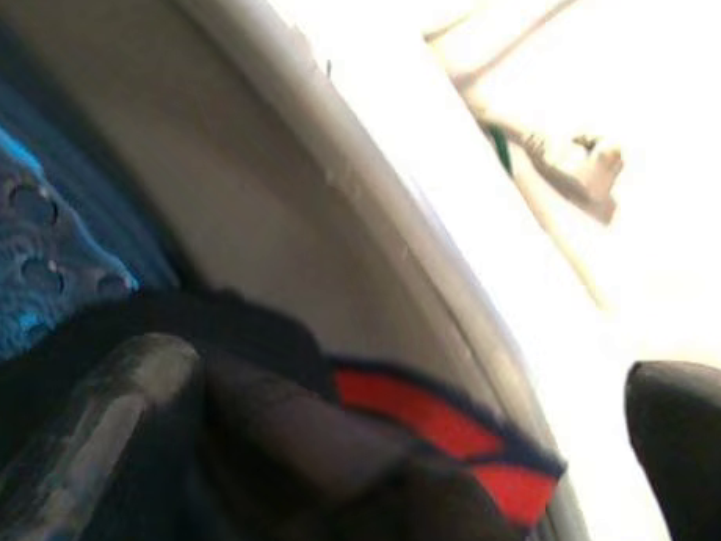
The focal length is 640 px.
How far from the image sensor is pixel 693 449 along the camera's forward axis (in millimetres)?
80

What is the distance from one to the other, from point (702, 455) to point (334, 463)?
5.0 cm

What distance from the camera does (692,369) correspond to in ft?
0.287

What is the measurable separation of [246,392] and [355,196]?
6.5 cm

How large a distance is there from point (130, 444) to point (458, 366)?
0.116 metres

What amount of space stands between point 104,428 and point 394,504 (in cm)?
4.8

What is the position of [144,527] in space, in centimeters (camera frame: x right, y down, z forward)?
(-2.5, 3.0, 7.3)

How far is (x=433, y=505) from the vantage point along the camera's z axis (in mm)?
96

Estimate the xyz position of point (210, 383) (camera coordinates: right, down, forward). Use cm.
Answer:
(-2.4, 1.8, 10.2)

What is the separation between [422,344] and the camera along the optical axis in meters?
0.175

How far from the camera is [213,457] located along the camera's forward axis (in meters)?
0.100

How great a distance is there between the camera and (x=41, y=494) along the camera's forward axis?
58 millimetres

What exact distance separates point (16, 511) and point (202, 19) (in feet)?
0.358

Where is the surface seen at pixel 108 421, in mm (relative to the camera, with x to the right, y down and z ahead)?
(-27, 16, 68)

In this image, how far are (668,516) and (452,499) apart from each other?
3.1 cm

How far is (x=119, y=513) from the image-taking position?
0.064m

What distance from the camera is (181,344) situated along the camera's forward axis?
100mm

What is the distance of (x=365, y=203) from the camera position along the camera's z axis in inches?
5.97
